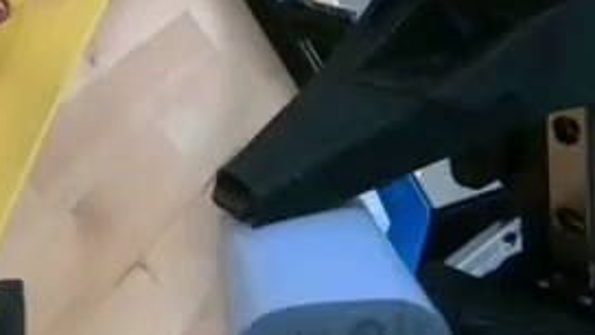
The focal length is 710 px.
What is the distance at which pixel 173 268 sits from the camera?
1.270ft

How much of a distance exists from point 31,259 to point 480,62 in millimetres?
247

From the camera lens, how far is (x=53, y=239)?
12.68 inches

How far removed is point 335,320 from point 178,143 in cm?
35.1

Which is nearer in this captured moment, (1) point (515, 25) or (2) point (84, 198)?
(1) point (515, 25)

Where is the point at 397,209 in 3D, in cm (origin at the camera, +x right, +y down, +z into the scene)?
(7.1, 3.2, 55.9)

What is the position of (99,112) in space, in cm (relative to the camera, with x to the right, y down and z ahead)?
(-10.9, -3.0, 37.9)

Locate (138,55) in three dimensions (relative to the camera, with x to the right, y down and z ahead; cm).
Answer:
(-9.8, -6.9, 42.7)

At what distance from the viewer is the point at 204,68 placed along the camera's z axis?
48.3 cm

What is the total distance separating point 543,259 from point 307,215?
7.8 cm

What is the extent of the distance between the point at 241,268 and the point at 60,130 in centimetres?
27.7

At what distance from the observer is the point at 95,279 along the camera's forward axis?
0.336 meters

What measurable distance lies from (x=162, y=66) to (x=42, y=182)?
13.9 cm

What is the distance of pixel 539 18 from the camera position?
0.408 feet

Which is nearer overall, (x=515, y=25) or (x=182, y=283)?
(x=515, y=25)

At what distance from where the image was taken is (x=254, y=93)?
20.76 inches

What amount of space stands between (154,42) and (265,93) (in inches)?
4.75

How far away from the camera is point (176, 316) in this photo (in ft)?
1.233

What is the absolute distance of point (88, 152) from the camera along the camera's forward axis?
361mm

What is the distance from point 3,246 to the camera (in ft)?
0.984
